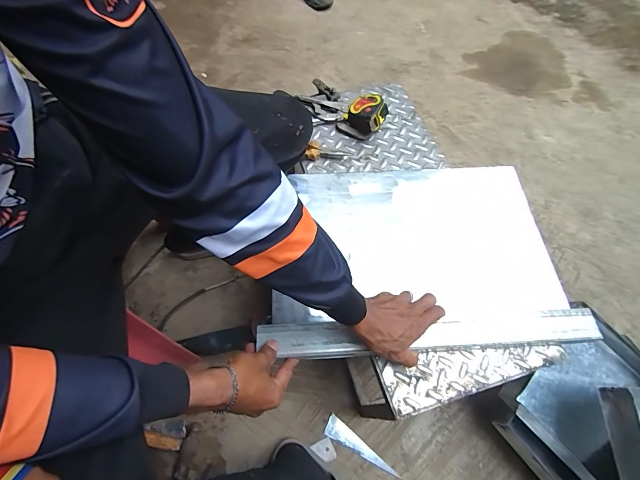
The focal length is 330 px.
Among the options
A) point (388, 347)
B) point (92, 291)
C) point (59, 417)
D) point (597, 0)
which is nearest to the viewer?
point (59, 417)

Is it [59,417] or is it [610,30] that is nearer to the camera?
[59,417]

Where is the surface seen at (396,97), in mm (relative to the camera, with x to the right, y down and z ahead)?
(183, -340, 793)

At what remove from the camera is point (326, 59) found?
1.33 meters

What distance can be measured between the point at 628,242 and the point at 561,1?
1.31m

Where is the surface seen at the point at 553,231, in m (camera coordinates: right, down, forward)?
(0.703, -0.026, 1.008)

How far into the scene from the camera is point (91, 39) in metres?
0.18

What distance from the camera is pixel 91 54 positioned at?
18.4 cm

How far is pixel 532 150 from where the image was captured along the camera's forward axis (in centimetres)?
115.7

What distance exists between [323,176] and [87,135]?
398 millimetres

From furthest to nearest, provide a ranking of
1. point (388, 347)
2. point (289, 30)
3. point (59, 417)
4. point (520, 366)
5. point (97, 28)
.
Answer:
point (289, 30), point (520, 366), point (388, 347), point (59, 417), point (97, 28)

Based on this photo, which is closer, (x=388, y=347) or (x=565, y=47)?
(x=388, y=347)

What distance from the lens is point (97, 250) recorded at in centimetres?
39.2

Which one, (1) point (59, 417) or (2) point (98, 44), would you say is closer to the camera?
(2) point (98, 44)

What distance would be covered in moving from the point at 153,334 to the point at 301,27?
1.36 m

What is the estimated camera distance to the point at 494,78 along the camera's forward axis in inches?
51.62

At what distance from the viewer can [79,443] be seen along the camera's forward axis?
0.29 m

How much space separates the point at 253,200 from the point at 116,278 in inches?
8.72

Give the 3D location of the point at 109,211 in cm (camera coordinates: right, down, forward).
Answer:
(-26.3, -3.5, 41.3)

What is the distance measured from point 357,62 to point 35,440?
4.670 feet

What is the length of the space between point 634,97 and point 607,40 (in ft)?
1.13

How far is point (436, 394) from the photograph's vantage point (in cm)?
49.7

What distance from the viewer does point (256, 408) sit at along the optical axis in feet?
1.34
